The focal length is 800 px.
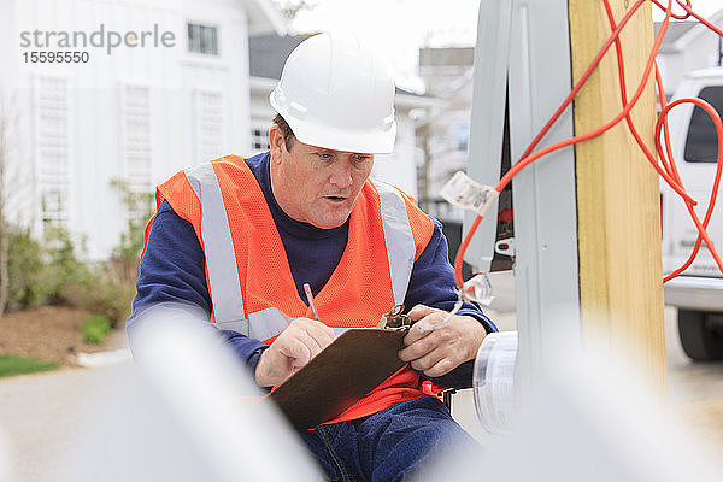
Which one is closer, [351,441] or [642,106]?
[642,106]

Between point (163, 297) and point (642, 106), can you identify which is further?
point (163, 297)

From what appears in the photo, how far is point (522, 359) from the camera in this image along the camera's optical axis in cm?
124

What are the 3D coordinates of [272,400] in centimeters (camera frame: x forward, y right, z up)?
(163, -18, -33)

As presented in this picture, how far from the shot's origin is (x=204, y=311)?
195 cm

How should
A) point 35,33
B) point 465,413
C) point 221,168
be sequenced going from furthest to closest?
point 35,33 → point 465,413 → point 221,168

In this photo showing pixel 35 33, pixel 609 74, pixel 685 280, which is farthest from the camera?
pixel 35 33

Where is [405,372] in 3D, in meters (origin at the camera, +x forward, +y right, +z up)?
(1.96, 0.11, -0.33)

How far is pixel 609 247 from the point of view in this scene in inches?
45.5

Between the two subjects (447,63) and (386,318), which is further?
(447,63)

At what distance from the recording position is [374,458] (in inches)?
69.8

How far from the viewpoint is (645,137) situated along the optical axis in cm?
128

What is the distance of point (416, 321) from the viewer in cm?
177

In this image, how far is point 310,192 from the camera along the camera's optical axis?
79.1 inches

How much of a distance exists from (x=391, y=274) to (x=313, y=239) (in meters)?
0.23

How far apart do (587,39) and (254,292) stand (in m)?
1.09

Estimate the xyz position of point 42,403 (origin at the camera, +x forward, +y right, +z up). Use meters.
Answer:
(6.36, -2.55, -1.30)

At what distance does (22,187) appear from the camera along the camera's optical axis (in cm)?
911

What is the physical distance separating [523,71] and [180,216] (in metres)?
1.06

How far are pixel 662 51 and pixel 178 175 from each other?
994 centimetres

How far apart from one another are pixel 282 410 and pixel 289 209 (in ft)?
1.95

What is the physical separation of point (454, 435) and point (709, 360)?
5.88 meters

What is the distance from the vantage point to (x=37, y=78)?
9453mm
